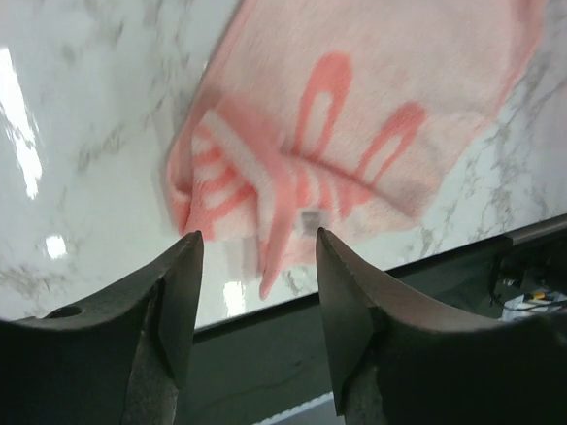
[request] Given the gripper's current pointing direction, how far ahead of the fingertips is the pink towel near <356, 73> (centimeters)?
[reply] Still 16.3 cm.
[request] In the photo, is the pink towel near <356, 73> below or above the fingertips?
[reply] In the photo, the pink towel near <356, 73> is above the fingertips.
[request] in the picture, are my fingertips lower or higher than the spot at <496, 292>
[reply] In the picture, the fingertips appear higher than the spot at <496, 292>.
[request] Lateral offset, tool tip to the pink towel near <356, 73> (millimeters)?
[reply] Best guess: 71 mm to the right.
